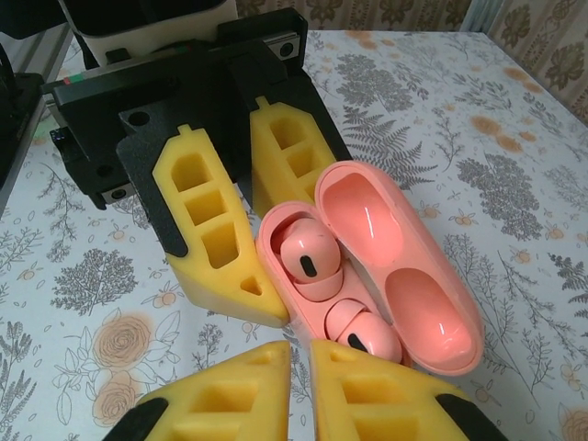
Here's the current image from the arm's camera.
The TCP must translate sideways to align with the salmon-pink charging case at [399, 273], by 1.0 inches right.
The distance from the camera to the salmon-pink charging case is 3.5 inches.
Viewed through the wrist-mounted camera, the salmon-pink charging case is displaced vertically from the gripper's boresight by 0.9 inches up.
